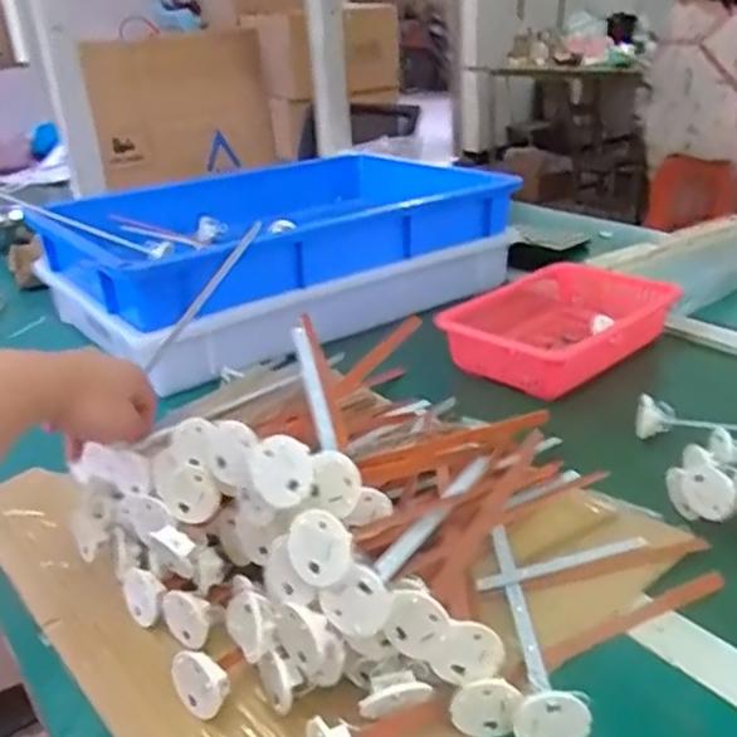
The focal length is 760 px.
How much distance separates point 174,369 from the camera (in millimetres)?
802

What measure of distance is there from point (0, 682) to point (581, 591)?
1122 mm

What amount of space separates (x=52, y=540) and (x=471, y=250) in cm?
65.3

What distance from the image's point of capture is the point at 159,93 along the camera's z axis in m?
1.436

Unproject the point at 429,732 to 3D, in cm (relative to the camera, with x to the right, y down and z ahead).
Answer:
(3.2, 19.4, 40.3)

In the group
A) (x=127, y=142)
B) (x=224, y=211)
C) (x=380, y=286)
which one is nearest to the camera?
(x=380, y=286)

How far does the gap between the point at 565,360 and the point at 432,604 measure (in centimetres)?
41.8

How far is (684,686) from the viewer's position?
432 mm

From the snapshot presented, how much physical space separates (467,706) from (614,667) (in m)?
0.103

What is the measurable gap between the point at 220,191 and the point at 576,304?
0.577 m

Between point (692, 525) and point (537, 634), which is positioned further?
point (692, 525)

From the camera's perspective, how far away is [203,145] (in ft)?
5.093

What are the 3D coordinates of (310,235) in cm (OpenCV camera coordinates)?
(-6.5, -14.8, 84.5)

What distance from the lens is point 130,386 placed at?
1.720 ft

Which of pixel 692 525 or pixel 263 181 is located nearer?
pixel 692 525

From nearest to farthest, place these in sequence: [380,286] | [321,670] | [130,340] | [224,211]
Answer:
[321,670], [130,340], [380,286], [224,211]

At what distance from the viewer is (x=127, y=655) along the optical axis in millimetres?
489

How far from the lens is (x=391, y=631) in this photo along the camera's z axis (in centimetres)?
39.6

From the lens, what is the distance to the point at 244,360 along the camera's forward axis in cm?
83.9

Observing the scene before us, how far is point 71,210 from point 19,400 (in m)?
0.667

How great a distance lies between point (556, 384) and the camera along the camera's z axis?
756mm

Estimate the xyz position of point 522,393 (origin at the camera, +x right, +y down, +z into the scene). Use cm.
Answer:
(15.7, 2.5, 77.4)
